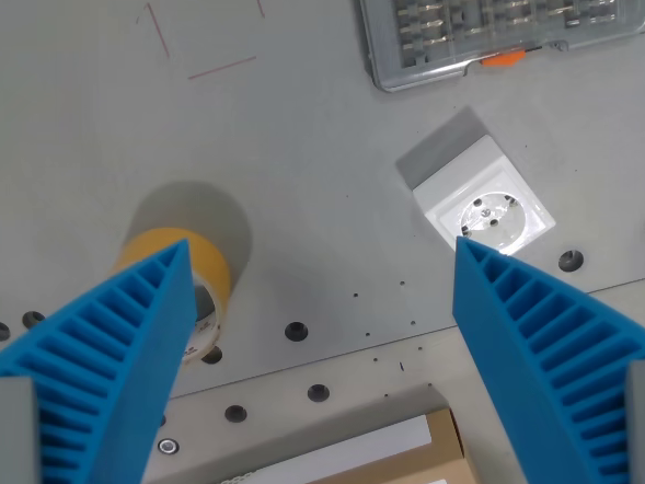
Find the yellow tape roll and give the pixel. 203,268
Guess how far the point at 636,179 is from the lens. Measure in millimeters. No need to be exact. 466mm
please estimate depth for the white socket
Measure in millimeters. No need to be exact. 434mm
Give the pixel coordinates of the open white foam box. No open white foam box in view
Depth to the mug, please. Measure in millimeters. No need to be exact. Not in this picture
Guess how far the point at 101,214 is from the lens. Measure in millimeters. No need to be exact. 466mm
